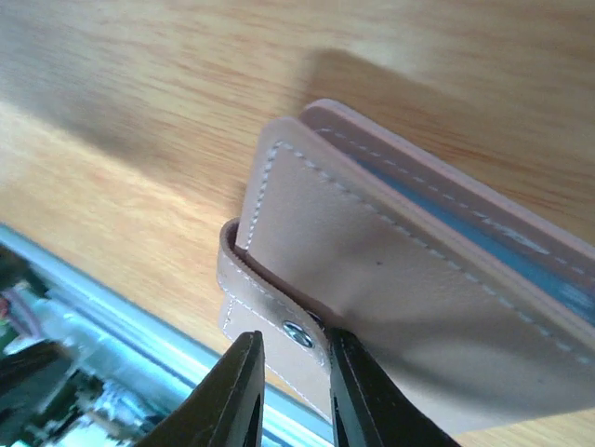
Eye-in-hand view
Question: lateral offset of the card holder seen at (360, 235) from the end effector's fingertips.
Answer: right by 1.1 centimeters

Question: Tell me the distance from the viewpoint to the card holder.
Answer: 6.6 centimeters

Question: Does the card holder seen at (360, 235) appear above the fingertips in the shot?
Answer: yes

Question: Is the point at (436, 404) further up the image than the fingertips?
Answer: no

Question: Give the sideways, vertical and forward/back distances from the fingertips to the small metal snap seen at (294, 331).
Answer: left by 0.1 centimeters, then up by 0.6 centimeters, then forward by 0.1 centimeters

